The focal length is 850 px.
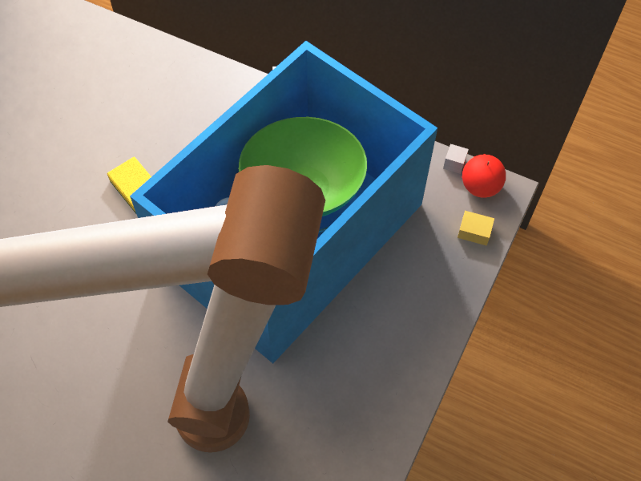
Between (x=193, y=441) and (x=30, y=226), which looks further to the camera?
(x=30, y=226)

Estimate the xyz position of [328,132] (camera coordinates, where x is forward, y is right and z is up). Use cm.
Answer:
(135.3, 1.2, 17.2)

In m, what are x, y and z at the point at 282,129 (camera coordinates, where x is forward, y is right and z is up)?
(1.353, -0.061, 0.178)

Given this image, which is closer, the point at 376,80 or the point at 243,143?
the point at 243,143

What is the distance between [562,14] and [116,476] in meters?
1.102

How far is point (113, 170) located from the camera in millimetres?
1450

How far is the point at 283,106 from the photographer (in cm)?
138.1

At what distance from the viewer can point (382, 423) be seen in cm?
126.6

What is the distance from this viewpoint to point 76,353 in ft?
4.325

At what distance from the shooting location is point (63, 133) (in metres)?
1.520

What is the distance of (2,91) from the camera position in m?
1.565

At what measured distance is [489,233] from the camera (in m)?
1.391

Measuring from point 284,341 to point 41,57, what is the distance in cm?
76.0

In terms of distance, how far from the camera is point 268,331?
3.934 ft

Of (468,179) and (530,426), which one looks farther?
(530,426)

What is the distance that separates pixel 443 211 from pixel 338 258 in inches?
10.82

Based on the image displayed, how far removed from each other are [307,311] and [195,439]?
0.822 feet
